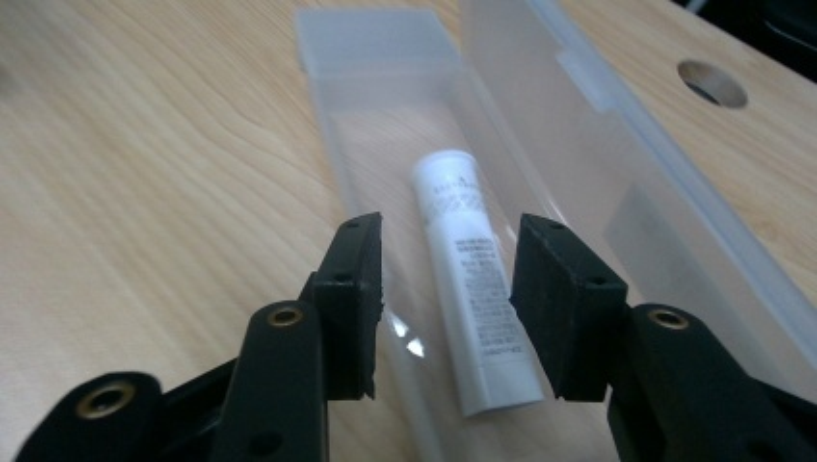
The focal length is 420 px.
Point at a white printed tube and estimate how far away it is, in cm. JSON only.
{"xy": [498, 380], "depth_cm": 12.6}
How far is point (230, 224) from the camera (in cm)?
15.2
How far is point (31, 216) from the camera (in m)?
0.138
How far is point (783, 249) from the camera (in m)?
0.204
